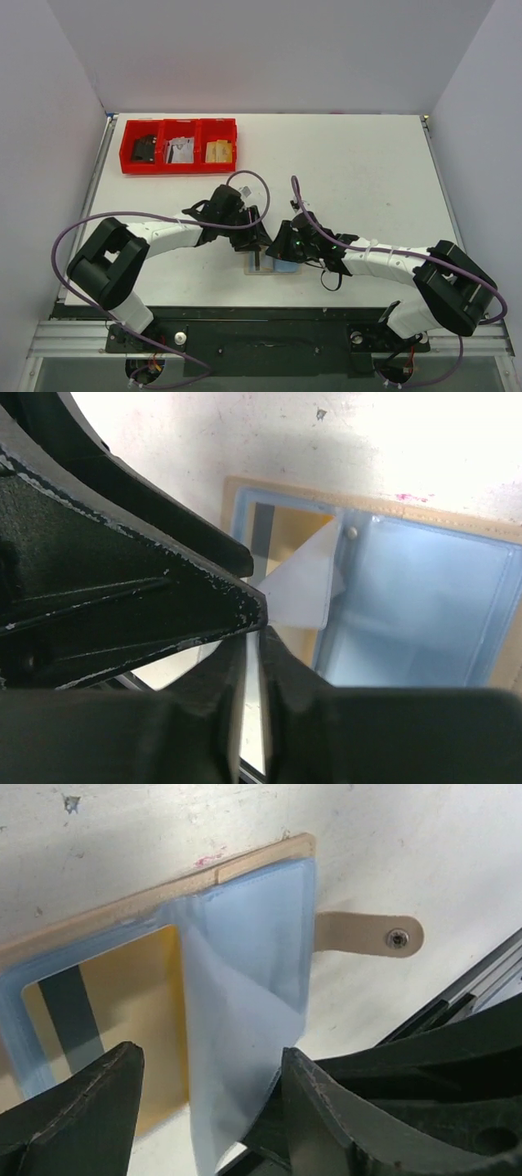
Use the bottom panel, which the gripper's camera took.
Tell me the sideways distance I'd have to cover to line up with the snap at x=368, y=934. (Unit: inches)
Right 2.8 in
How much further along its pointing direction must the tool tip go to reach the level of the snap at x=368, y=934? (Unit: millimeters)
87 mm
